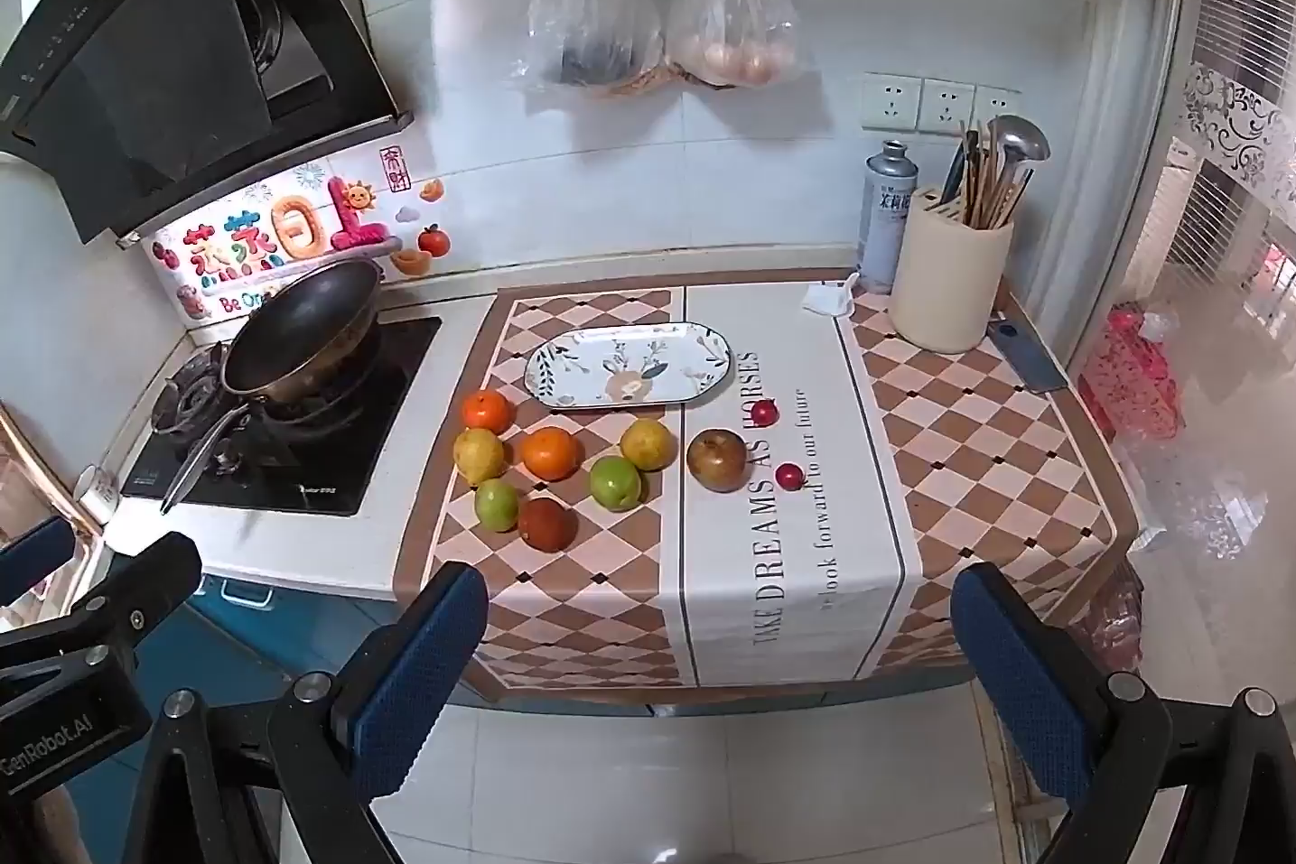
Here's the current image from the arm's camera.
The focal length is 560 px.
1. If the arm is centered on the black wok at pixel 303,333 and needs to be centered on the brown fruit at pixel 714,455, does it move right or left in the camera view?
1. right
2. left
1. right
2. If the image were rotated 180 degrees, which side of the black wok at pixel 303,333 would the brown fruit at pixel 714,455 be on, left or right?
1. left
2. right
1. left
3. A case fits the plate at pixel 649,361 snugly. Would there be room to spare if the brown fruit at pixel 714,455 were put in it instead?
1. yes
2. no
1. yes
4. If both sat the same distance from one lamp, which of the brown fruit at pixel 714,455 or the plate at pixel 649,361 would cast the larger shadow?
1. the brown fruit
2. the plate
2. the plate
